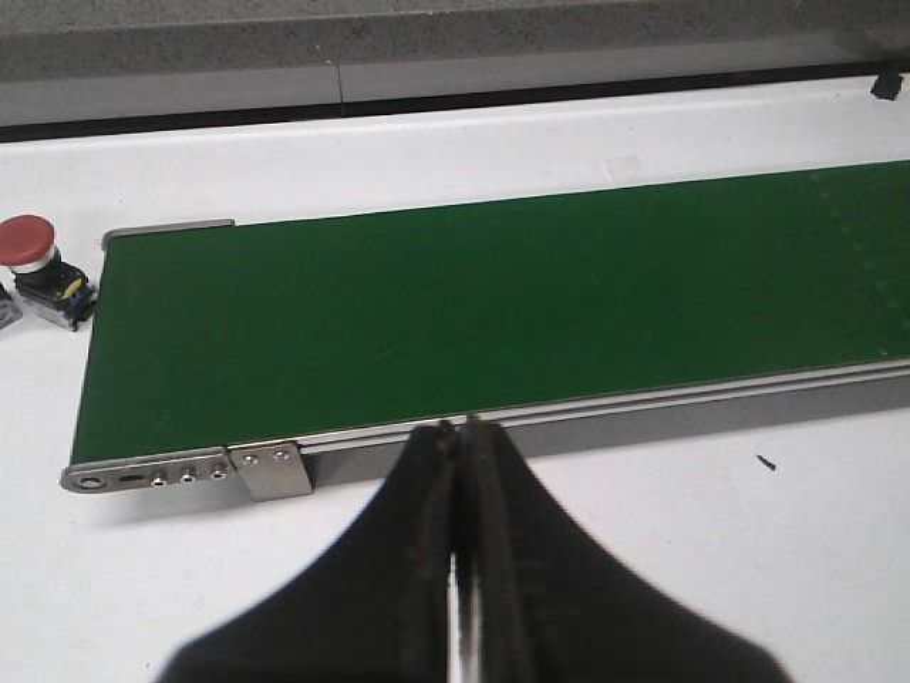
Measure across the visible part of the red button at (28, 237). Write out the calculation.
Actual span ≈ 3.5 cm
Endpoints: (28, 215), (28, 271)
Span in pixels = 271 − 215 = 56 px
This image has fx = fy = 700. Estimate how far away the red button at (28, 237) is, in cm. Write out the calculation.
Depth = focal length × actual span ÷ span in pixels = 700 × 3.5 ÷ 56 = 43.8 cm
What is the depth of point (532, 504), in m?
0.091
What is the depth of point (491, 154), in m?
0.578
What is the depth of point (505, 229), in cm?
43.9
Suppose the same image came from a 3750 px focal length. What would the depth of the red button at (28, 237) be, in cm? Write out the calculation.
Depth = focal length × actual span ÷ span in pixels = 3750 × 3.5 ÷ 56 = 234.4 cm
